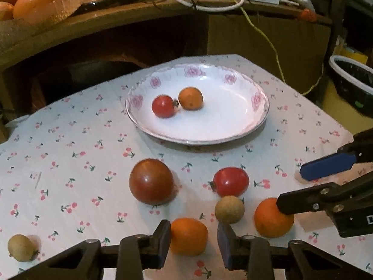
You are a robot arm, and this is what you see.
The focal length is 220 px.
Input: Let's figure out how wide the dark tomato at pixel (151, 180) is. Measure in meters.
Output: Around 0.040 m, I'd say.
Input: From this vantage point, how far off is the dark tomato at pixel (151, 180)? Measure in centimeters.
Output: 18.5 cm or so.
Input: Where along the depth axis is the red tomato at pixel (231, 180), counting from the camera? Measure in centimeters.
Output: Around 20.0 cm.
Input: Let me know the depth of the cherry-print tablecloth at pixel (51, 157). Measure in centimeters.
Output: Estimated at 24.4 cm.
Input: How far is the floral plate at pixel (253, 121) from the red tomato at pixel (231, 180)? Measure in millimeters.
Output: It comes to 96 mm.
